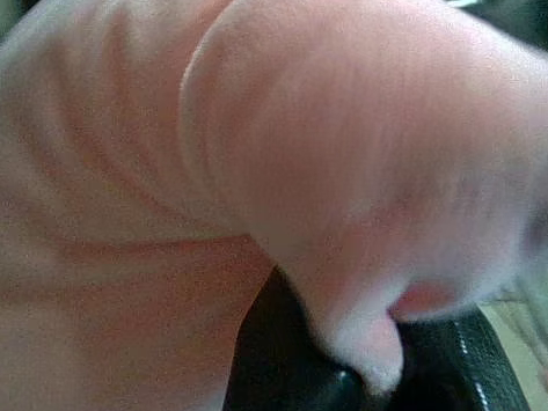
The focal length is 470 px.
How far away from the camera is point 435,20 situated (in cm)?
5.8

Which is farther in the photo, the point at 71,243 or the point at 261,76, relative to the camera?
the point at 71,243

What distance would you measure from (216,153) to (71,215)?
0.196ft

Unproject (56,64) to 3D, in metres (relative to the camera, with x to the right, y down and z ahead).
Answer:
(-0.046, -0.030, 0.104)

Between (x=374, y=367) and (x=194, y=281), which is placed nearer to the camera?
(x=374, y=367)

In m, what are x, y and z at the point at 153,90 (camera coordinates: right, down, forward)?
(-0.021, -0.020, 0.084)

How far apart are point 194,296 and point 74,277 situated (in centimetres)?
3.3

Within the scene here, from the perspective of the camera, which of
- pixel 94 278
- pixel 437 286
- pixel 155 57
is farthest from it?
pixel 94 278

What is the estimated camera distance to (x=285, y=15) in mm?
63

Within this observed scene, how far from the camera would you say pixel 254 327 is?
0.064 metres

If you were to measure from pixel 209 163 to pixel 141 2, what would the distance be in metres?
0.041

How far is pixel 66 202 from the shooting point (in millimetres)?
113

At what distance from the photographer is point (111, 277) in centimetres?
11.3

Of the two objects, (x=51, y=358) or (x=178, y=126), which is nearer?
(x=178, y=126)

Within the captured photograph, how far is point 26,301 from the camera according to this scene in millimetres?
123

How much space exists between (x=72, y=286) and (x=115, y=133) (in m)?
0.044

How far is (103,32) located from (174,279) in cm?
5.3

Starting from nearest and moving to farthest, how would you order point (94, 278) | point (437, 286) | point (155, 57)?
point (437, 286), point (155, 57), point (94, 278)

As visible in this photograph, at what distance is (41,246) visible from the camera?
11.9cm

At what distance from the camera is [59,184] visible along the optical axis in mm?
112

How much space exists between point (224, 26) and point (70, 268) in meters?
0.075

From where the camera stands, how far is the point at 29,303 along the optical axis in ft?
0.402

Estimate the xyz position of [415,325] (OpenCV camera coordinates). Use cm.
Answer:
(1.9, 1.6, 6.2)
